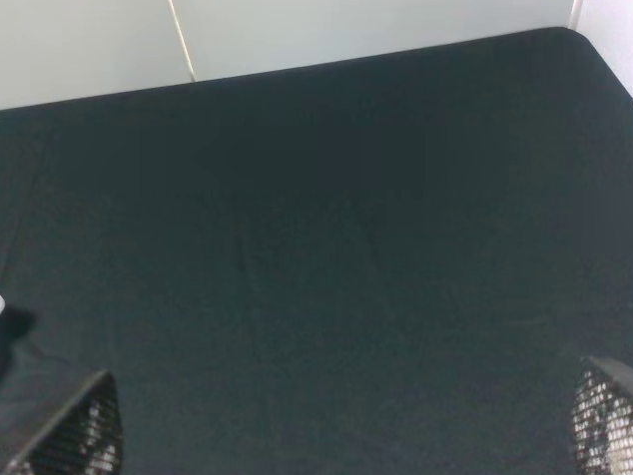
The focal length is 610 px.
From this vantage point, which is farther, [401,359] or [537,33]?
[537,33]

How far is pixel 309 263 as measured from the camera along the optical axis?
46.7 cm

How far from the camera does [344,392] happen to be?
1.290 feet

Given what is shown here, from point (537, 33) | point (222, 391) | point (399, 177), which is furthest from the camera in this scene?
point (537, 33)

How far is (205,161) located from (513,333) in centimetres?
30.8

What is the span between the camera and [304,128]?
22.79 inches

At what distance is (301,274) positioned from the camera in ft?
1.512

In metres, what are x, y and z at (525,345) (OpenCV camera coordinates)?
(0.137, 0.071, 0.402)

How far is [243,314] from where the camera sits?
0.441 m

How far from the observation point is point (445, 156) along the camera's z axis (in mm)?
535

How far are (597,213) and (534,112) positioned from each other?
0.133 metres

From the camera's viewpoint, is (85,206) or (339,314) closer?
(339,314)

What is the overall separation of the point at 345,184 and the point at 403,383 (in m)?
0.194

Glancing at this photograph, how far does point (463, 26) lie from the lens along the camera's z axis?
25.37 inches

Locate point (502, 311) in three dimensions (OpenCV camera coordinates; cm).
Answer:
(12.9, 5.1, 42.1)

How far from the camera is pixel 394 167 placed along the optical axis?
532 mm

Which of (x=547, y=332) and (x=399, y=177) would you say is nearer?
(x=547, y=332)

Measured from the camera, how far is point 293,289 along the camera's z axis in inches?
17.80

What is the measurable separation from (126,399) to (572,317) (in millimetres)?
302

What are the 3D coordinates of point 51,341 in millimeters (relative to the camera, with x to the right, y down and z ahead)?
(-189, 75, 440)

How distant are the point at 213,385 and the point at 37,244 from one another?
209mm

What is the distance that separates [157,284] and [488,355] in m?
0.247

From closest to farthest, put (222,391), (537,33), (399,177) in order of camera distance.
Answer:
1. (222,391)
2. (399,177)
3. (537,33)
